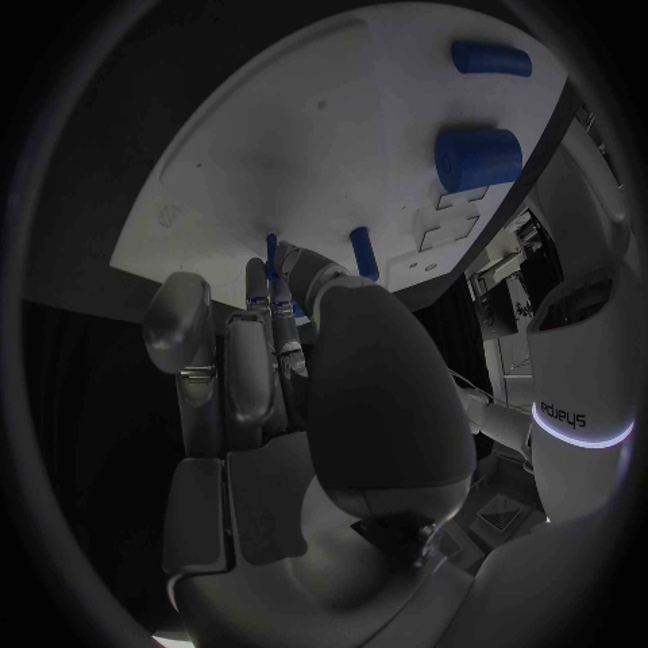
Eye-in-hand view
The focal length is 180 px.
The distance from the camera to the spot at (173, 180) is 6 cm.
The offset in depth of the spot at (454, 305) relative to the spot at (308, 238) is 100 cm.
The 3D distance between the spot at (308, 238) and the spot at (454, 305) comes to 143 cm.
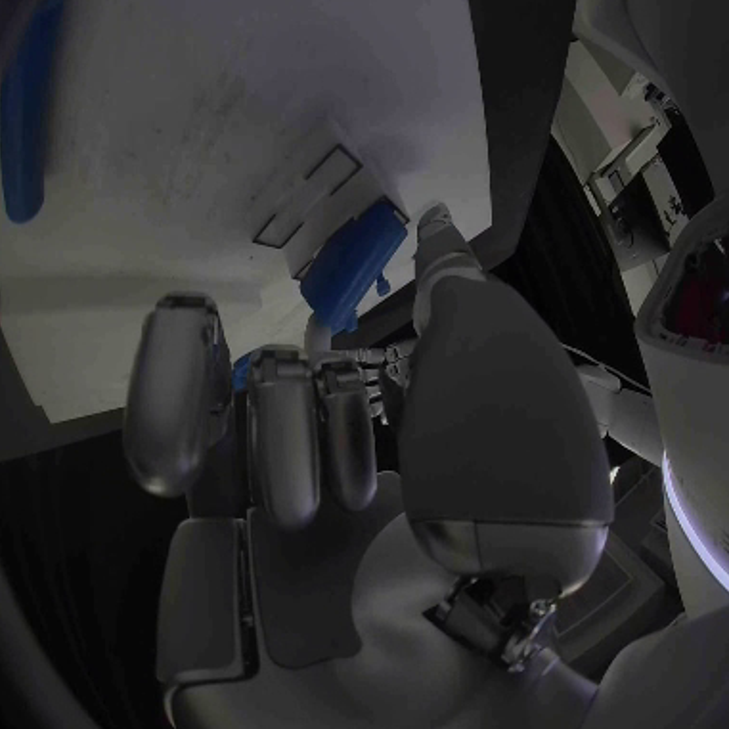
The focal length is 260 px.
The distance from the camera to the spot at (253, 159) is 8 cm.
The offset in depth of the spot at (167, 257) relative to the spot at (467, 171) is -6 cm.
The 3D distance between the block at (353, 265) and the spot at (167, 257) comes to 10 cm.
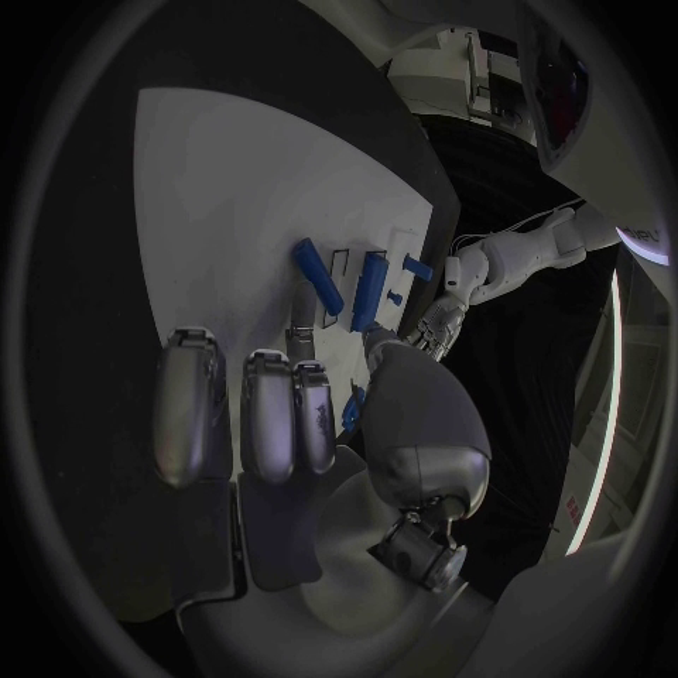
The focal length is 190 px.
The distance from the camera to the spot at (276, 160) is 9 cm.
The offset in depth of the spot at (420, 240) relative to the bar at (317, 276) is 17 cm.
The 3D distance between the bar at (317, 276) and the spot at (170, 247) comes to 9 cm.
